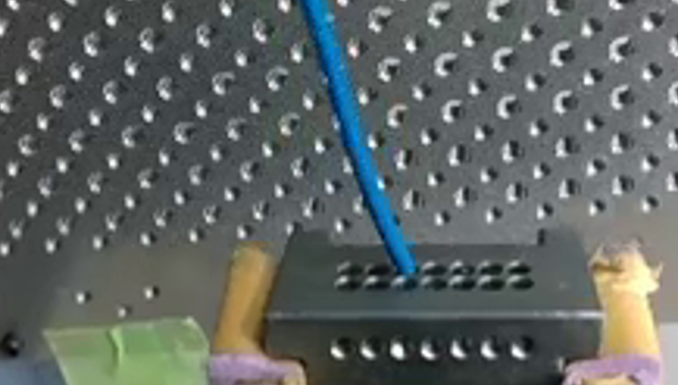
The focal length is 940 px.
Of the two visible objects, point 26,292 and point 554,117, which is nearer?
point 554,117

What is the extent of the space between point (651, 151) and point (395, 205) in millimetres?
99

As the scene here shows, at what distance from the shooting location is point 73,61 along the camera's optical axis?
340mm

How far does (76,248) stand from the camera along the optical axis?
400 millimetres

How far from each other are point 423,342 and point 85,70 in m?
0.257

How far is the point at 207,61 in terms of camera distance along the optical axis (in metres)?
0.333

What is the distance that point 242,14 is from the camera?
0.320 metres

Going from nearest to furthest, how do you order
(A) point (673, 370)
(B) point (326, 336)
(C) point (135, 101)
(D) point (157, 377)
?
(B) point (326, 336), (C) point (135, 101), (A) point (673, 370), (D) point (157, 377)

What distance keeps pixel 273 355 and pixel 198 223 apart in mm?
272

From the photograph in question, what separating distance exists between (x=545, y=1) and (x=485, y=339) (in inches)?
8.41

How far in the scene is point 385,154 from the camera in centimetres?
35.0

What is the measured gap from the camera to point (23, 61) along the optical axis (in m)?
0.342

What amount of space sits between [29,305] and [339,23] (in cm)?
20.0

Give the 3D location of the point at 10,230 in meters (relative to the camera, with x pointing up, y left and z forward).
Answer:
(-0.015, 0.132, 0.397)

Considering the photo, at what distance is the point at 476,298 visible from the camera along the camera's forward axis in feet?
0.371

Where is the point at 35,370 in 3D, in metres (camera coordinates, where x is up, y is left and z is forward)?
(-0.086, 0.147, 0.481)

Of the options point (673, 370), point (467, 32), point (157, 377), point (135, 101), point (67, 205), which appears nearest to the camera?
point (467, 32)

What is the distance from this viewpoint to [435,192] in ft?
1.179

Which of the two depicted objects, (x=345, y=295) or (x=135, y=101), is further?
(x=135, y=101)

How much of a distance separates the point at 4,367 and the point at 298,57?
24.8 centimetres

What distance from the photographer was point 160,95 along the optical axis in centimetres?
34.5

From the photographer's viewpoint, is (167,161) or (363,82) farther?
(167,161)

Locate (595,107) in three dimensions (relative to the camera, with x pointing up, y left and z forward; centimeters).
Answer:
(3.0, -9.1, 32.7)
